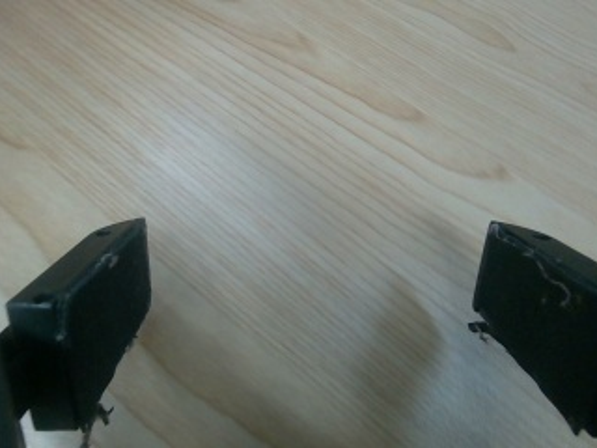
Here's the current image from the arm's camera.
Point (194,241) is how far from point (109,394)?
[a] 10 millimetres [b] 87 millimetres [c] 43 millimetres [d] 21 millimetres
c

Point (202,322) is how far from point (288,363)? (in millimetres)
24 millimetres.

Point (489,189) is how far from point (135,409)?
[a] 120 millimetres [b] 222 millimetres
a

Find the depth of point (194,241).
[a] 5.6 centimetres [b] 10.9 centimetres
b

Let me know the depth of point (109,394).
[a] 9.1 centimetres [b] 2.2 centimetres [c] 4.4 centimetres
a

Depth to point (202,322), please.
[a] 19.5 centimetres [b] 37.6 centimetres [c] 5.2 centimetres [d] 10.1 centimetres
d

